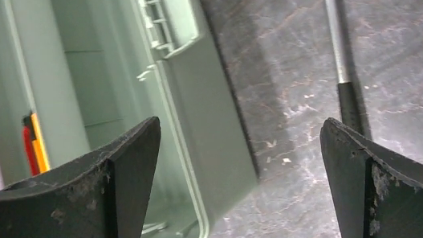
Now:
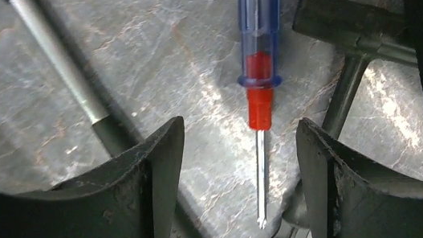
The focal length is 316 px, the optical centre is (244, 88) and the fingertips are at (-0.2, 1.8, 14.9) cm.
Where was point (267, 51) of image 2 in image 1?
out of view
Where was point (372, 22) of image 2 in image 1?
out of view
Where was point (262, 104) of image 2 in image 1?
out of view
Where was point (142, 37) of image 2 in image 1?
[398, 38]
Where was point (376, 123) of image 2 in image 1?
out of view
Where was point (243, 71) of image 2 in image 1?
out of view
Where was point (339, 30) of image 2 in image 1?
out of view
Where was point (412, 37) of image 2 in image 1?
out of view
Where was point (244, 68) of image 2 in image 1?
out of view
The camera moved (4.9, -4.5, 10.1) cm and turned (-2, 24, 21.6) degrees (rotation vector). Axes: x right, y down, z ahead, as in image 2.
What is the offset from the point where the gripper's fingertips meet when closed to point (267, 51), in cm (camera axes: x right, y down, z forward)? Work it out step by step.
Same point in image 1: out of view, so can't triangulate
Depth by eye: about 16.0 cm
Right of the camera = (x - centre x) * depth / focal length = (267 - 244) * 16.0 / 316 = 1.2 cm
Down from the camera = (y - centre y) * depth / focal length = (51 - 88) * 16.0 / 316 = -1.9 cm
Offset = (right, down, depth) - fingertips = (1.2, -1.9, 16.0) - (-0.2, 1.8, 14.9) = (1.4, -3.7, 1.1) cm
Would closing now pinch that exact spot? no
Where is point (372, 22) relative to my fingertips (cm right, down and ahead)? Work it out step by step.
Same point in image 1: out of view, so can't triangulate
Depth by eye: about 14.6 cm
Right of the camera = (x - centre x) * depth / focal length = (372 - 244) * 14.6 / 316 = 5.9 cm
Down from the camera = (y - centre y) * depth / focal length = (22 - 88) * 14.6 / 316 = -3.0 cm
Offset = (right, down, depth) - fingertips = (5.9, -3.0, 14.6) - (-0.2, 1.8, 14.9) = (6.1, -4.8, -0.3) cm
Would closing now pinch that exact spot? no
